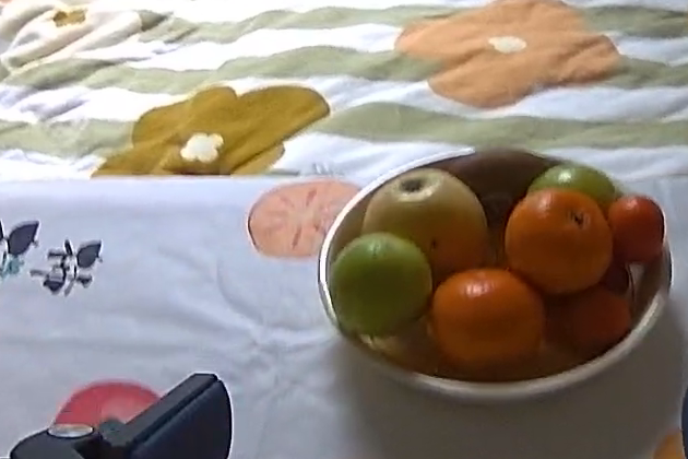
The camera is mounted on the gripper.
If the robot picked up the green apple at <381, 279>, it would carry it to the cream bowl at <496, 380> by moving it to the right in the frame.
The way the green apple at <381, 279> must go, vertically in the frame, to land at the cream bowl at <496, 380> is down.
Vertical direction in the photo, the yellow apple at <430, 211> to the cream bowl at <496, 380>: down.
